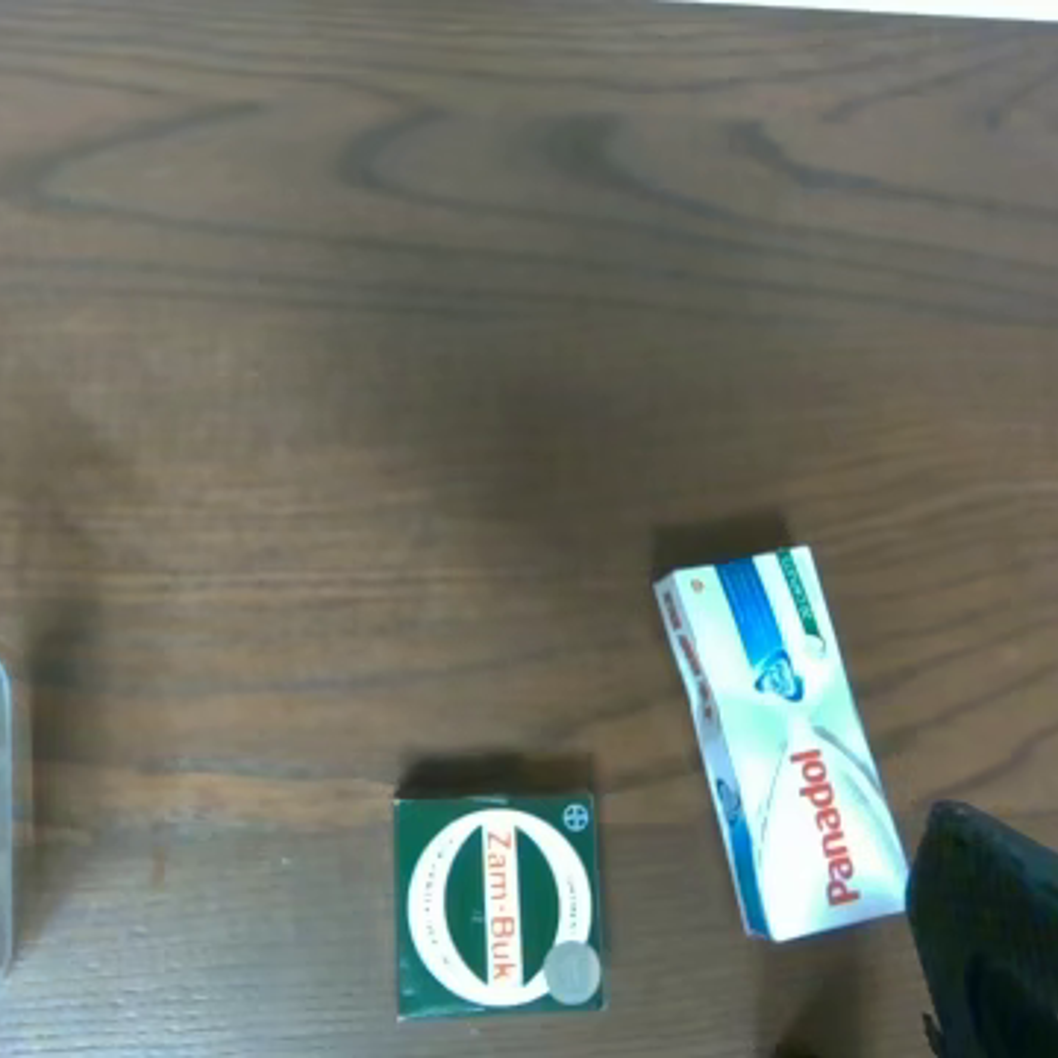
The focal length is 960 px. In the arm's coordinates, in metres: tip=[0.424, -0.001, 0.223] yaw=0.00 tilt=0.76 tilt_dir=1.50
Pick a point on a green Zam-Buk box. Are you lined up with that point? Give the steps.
Green Zam-Buk box: at (495, 853)
Where the gripper would land if it went straight down: (387, 857)
Offset right in the image ≈ 0.032 m
Offset up in the image ≈ 0.002 m
Image right, in the arm's axes = (cos(yaw), sin(yaw)) = (cos(0.00), sin(0.00)) = (1.000, 0.000)
Image up, in the arm's axes = (-sin(yaw), cos(yaw)) = (0.000, 1.000)
Move = offset right × image right + offset up × image up = 0.032 × (1.000, 0.000) + 0.002 × (0.000, 1.000) = (0.032, 0.002) m
New position = tip + move = (0.424, -0.001) + (0.032, 0.002) = (0.456, 0.001) m
Length of the move = √(0.032² + 0.002²) = 0.032 m
Lined up (within 0.02 m)? 0.032 ≥ 0.02, so no
